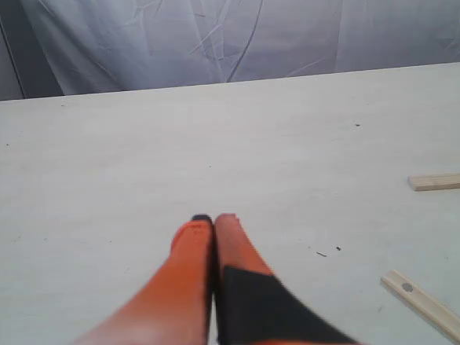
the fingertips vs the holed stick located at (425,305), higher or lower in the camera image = higher
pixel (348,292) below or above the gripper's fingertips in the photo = below
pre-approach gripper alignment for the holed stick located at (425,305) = 6.2 inches right, 5.8 inches down
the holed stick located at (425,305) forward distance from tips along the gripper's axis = 5.0 inches
